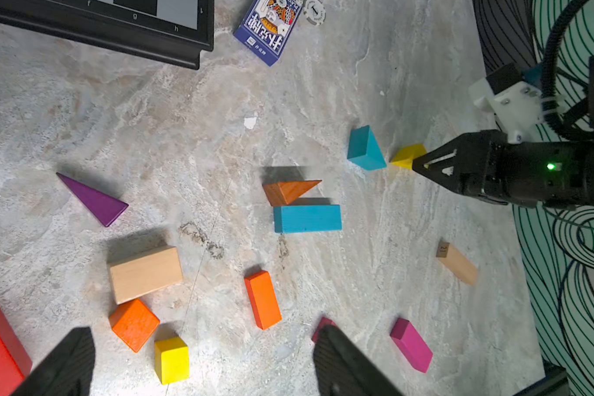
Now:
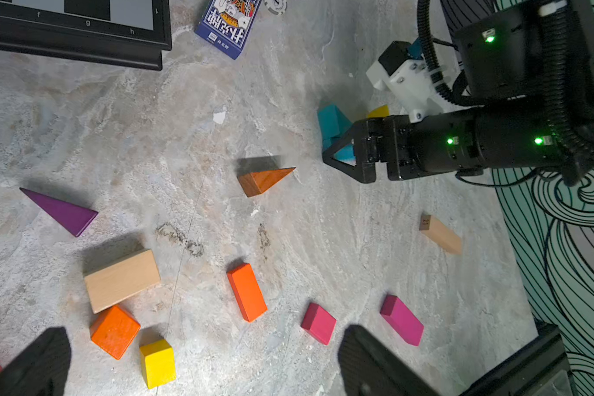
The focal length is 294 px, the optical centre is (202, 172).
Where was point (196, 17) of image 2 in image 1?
[236, 20]
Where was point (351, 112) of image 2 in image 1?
[379, 130]
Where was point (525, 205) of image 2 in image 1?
[544, 243]
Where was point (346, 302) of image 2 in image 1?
[357, 320]
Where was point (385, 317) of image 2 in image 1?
[395, 340]
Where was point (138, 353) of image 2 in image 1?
[152, 348]
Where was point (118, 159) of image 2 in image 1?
[149, 154]
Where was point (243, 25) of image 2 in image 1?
[282, 32]
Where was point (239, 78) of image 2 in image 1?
[272, 85]
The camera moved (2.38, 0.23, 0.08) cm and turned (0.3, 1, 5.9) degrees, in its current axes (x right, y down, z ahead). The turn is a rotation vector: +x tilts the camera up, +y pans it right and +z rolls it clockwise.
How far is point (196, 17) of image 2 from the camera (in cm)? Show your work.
Match in image 1: (236, 20)
Lens distortion: small, but non-square pixels can throw off triangulation
Depth by eye ≈ 35.6 cm
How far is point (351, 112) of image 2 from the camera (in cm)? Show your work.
Match in image 1: (379, 130)
Lens distortion: small
Without the rotation = (379, 130) rotated by (-0.3, -1, -5.9) degrees = (367, 114)
Parallax in x = 367 - 351 = 16 px
Pixels from centre = 367 - 202 = 165 px
Depth = (focal length * move right - pixels from centre * move ahead) / parallax = (294 * 2.38 - 165 * 0.08) / 16 = (699.72 - 13.2) / 16 = 686.52 / 16 = 42.9 cm
